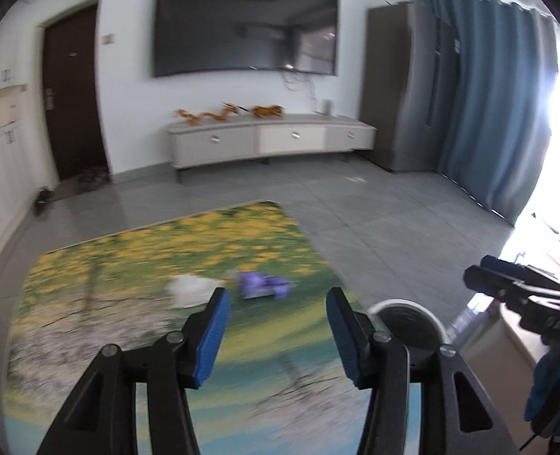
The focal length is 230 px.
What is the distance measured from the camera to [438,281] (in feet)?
3.04

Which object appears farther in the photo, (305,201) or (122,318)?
(305,201)

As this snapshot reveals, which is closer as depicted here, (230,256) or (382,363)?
(382,363)

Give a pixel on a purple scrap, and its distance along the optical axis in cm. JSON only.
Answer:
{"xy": [265, 285], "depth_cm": 28.8}

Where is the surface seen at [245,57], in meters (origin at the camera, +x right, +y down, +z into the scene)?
(-0.264, -1.316, 1.442)

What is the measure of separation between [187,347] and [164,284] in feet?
0.90

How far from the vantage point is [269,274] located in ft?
1.09

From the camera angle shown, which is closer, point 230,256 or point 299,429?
point 299,429

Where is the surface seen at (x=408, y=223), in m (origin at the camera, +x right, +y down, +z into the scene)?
(0.810, -0.028, 1.316)

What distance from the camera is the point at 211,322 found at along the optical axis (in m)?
0.09

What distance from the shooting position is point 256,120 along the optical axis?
161.1 centimetres

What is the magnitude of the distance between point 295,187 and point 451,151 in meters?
1.89

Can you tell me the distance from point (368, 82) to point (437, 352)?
249.8cm

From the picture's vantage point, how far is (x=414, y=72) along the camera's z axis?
4.598 ft

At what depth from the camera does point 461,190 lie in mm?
1911

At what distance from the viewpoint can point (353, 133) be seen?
6.321 feet

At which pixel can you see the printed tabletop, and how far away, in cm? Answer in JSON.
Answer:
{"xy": [130, 264], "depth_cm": 32.9}

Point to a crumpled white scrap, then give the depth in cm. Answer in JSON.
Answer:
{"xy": [191, 289], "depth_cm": 28.5}

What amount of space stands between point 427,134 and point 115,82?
2.79m

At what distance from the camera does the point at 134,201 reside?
137.6 cm
